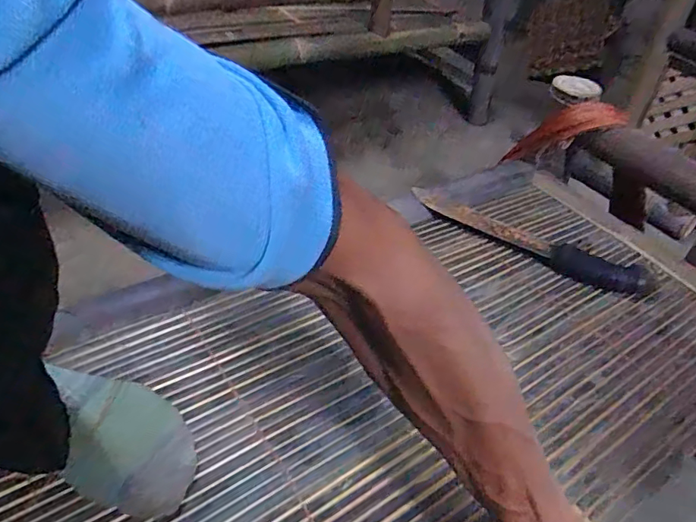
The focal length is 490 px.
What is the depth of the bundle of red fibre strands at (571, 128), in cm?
84.4
